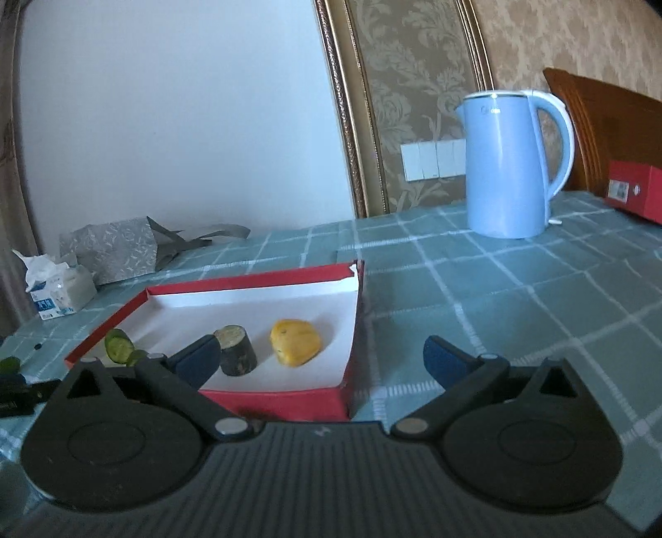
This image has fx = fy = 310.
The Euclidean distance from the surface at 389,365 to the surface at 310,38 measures 0.803 m.
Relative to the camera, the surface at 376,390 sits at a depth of 0.214 m.
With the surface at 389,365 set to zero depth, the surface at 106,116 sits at 0.489 m.
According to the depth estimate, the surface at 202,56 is 0.673 m from the camera.
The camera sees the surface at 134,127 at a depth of 0.745 m.
